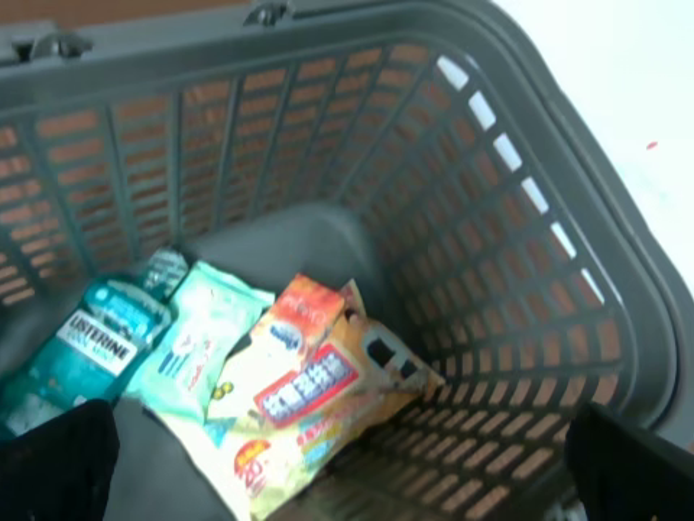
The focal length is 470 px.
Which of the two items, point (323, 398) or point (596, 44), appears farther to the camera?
point (596, 44)

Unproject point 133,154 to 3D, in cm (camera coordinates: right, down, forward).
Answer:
(-12.5, -6.2, 27.1)

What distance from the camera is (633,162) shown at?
512 millimetres

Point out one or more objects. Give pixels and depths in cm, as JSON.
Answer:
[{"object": "blue mouthwash bottle", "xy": [88, 349], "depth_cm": 34.7}, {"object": "pale green pouch", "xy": [203, 345], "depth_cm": 38.1}, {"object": "orange snack pack", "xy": [307, 400], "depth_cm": 38.4}]

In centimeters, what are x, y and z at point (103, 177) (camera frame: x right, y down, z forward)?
(-14.6, -5.0, 27.7)

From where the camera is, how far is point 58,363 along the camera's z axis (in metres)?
0.339

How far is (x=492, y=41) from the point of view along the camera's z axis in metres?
0.295

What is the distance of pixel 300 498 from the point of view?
1.187 feet

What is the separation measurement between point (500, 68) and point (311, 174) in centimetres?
18.4

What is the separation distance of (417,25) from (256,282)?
0.259 metres

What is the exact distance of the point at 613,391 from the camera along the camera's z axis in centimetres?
27.8

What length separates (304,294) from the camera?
0.413m

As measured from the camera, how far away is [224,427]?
35.9 cm

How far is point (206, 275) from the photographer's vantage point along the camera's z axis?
1.351ft

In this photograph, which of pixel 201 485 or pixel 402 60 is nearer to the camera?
pixel 402 60

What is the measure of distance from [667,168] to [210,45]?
47.2 centimetres

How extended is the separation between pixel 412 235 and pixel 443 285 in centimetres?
5.3

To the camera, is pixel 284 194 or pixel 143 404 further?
pixel 284 194
